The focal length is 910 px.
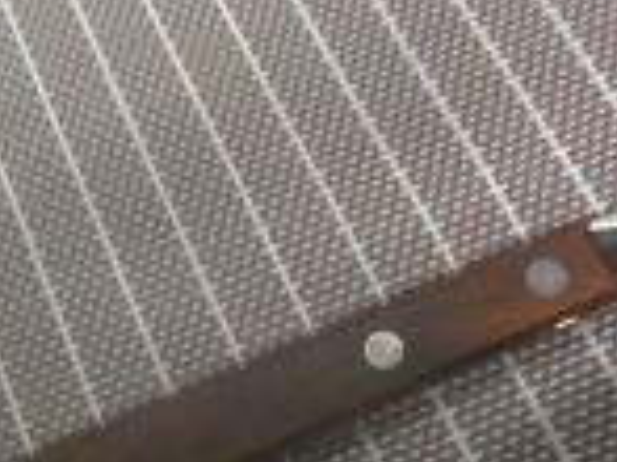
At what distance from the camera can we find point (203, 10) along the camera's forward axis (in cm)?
17.6

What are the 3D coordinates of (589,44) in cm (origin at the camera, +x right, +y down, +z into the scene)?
(4.7, -3.2, 17.5)

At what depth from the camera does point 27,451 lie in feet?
0.477

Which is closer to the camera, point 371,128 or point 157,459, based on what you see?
point 157,459

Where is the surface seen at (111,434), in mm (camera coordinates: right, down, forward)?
(-30, 32, 138)

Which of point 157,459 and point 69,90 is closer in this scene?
point 157,459

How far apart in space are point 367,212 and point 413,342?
2.7cm

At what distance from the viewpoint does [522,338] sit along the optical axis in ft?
0.486

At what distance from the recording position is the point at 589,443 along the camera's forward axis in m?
0.149

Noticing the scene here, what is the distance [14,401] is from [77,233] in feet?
0.105

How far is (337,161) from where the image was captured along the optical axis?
0.165m

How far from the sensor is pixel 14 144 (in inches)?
6.50

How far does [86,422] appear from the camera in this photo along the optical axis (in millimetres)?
147

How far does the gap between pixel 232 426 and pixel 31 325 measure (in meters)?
0.041

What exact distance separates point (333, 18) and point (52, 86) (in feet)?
0.177

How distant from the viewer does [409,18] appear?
176mm

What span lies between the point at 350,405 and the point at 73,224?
0.058m

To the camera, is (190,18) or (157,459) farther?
(190,18)

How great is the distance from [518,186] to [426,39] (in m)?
0.032

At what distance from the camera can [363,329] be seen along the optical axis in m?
0.145

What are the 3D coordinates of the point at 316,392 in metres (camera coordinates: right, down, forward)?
(0.001, 0.025, 0.141)
